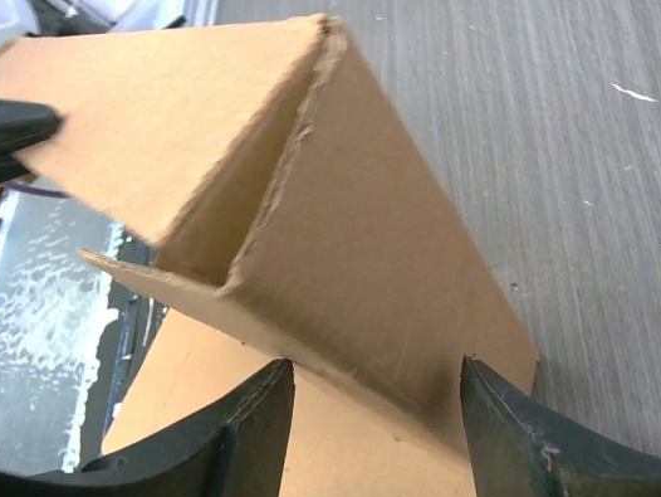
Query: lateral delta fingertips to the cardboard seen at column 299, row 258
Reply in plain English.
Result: 1.4 centimetres to the left, roughly.
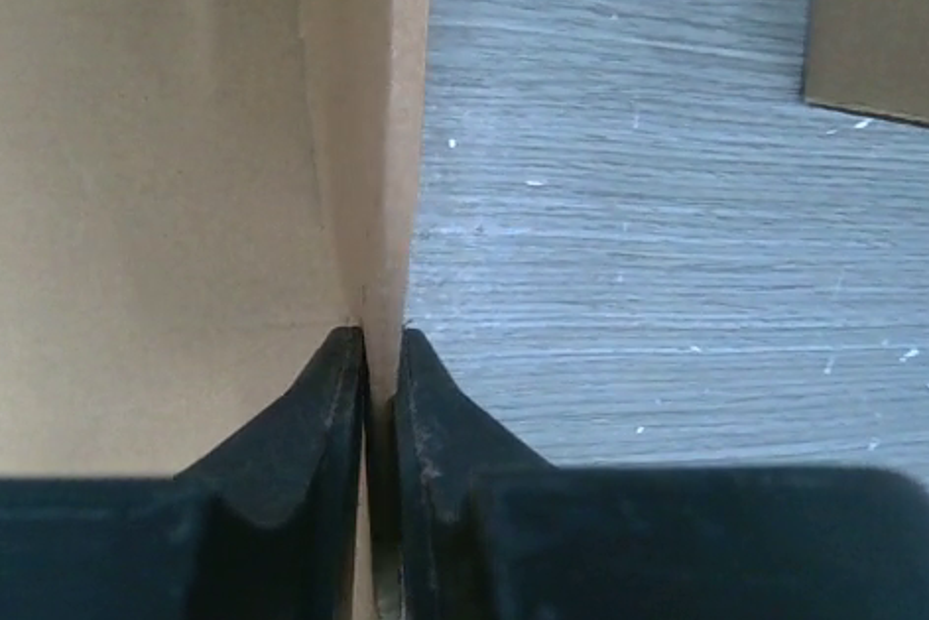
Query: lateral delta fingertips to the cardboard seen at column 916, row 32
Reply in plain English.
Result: 10.5 centimetres to the right, roughly.
